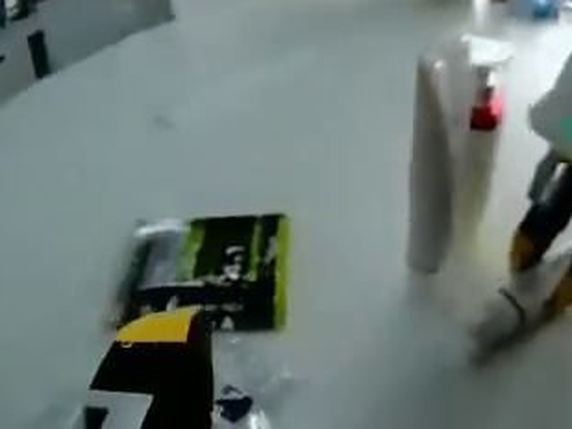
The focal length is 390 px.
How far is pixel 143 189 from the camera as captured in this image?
42.6 centimetres

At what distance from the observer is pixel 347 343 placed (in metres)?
0.258

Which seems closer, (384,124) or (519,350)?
(519,350)

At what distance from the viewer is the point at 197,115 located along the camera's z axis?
0.535 m

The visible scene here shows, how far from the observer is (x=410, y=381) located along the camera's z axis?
22.7 cm

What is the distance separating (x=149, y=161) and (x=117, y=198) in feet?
0.227

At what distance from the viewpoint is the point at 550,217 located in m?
0.209

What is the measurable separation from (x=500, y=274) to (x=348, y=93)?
1.127ft

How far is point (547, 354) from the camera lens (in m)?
0.210

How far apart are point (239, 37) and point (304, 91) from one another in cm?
34.4

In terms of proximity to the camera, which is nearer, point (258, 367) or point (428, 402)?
point (428, 402)

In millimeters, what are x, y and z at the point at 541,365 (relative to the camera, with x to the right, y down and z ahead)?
(155, 109, 206)

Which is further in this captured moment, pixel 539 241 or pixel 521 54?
pixel 521 54

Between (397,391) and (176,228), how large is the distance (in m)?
0.241

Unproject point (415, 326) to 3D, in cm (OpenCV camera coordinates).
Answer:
(8.4, 8.0, 25.5)

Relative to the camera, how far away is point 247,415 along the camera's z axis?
23.2 cm

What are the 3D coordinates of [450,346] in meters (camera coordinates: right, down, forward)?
(0.103, 0.092, 0.237)

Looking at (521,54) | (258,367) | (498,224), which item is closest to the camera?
(258,367)

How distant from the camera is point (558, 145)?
139mm

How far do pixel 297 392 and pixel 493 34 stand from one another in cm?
75.0

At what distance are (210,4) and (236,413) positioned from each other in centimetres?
282.3

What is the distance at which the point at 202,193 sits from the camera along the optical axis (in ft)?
1.331

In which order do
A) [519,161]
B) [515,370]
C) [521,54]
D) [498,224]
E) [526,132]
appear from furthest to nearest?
[521,54] > [526,132] > [519,161] > [498,224] > [515,370]
